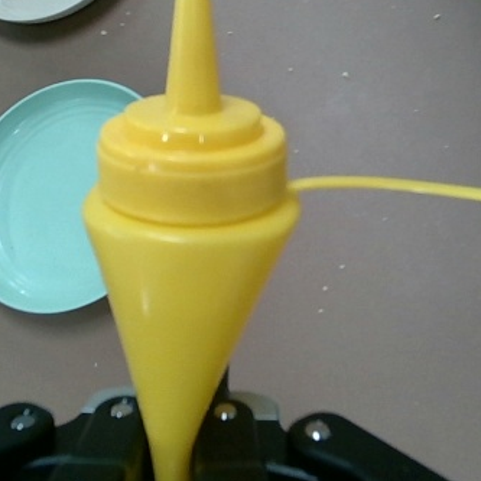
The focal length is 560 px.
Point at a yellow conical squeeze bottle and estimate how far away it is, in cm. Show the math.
Position in the image: (192, 208)
Edges: (86, 201), (271, 268)
Span in the image = √((271 − 86)² + (268 − 201)²) = 197 px
Physical span ≈ 3.7 cm
Depth = focal length × physical span / span in the image = 560 × 3.7 / 197 = 10.5 cm
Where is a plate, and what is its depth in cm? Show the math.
Position in the image: (32, 168)
Edges: (20, 309), (58, 84)
Span in the image = √((58 − 20)² + (309 − 84)²) = 228 px
Physical span ≈ 19.3 cm
Depth = focal length × physical span / span in the image = 560 × 19.3 / 228 = 47.4 cm
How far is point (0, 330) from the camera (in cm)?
45.4
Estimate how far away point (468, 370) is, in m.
0.36
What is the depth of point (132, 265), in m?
0.10
